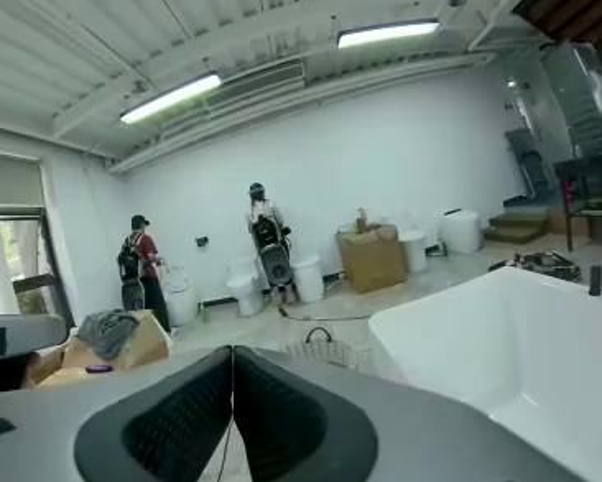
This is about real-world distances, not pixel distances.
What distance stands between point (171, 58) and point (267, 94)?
1.350 meters

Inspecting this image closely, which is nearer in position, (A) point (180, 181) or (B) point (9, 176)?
(B) point (9, 176)

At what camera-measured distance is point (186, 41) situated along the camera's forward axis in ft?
5.733

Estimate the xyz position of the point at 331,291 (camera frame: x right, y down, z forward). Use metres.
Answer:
(0.392, 0.640, 3.194)

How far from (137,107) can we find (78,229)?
167.7 cm

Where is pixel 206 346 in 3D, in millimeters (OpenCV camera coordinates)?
(-908, 1081, 2284)

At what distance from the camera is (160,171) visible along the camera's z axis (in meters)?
3.404

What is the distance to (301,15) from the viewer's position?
177.9cm

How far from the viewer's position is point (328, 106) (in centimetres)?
343.3

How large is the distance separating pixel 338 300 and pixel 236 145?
2.543 meters

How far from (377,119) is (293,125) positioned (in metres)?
1.230

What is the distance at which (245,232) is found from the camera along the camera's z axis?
3556mm

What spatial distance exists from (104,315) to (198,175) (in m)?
2.672

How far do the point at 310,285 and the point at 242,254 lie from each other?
119.7 cm

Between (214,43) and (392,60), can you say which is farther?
(392,60)

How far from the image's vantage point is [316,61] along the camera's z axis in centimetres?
292.2

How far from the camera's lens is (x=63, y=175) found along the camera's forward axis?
6.981ft

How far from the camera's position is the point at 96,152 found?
2542mm

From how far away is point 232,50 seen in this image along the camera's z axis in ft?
7.058

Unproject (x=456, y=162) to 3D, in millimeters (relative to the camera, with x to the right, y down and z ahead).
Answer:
(2381, -1134, 3561)

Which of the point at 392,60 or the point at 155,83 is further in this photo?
the point at 392,60
